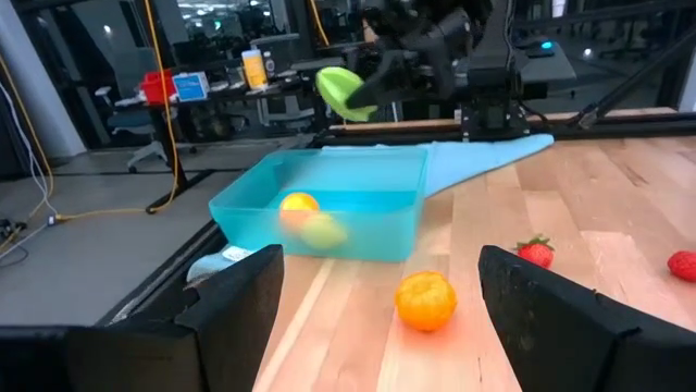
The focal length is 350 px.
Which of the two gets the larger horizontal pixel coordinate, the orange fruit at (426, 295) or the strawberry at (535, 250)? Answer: the strawberry
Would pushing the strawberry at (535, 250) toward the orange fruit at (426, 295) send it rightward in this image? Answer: no
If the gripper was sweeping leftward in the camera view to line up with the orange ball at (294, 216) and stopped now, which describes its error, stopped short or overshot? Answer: stopped short
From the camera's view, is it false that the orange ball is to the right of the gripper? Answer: yes
